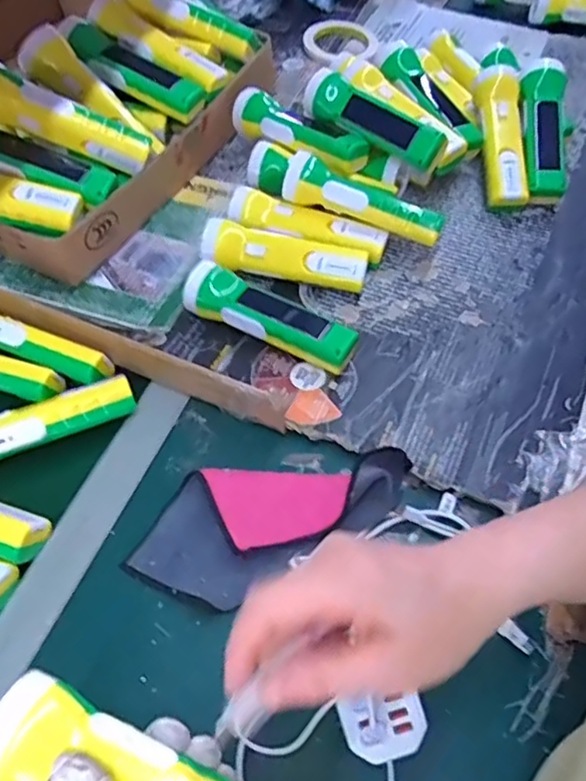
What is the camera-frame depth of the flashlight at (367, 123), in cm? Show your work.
Edge pixels: (307, 84), (439, 161)
Actual span parallel to the image plane ≈ 16.2 cm
Apparent span = sqrt((439 - 307)^2 + (161 - 84)^2) = 153 px
Focal length ≈ 610 px
Depth = focal length * actual span / apparent span = 610 * 16.2 / 153 = 64.6 cm
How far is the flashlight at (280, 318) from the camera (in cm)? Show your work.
Edge pixels: (185, 281), (350, 359)
Actual span parallel to the image plane ≈ 17.2 cm
Apparent span = sqrt((350 - 185)^2 + (359 - 281)^2) = 183 px
Depth = focal length * actual span / apparent span = 610 * 17.2 / 183 = 57.3 cm
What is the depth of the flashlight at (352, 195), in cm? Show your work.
Edge pixels: (286, 171), (438, 239)
Actual span parallel to the image plane ≈ 16.8 cm
Apparent span = sqrt((438 - 286)^2 + (239 - 171)^2) = 167 px
Depth = focal length * actual span / apparent span = 610 * 16.8 / 167 = 61.4 cm
